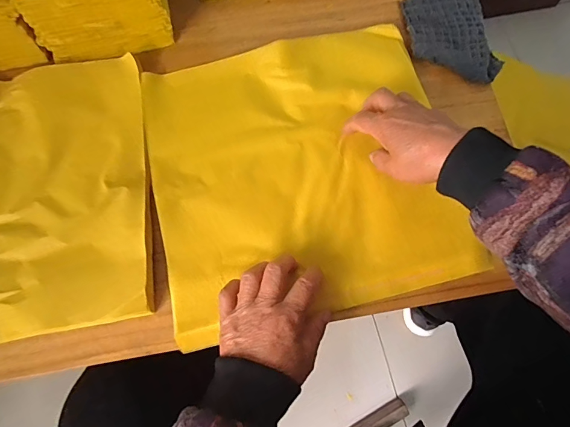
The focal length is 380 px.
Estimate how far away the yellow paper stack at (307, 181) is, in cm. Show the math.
Edge pixels: (174, 337), (488, 253)
Physical size: about 35.3 cm
Size in pixels = sqrt((488 - 174)^2 + (337 - 253)^2) = 325 px
Depth = focal length * physical size / size in pixels = 380 * 35.3 / 325 = 41.3 cm
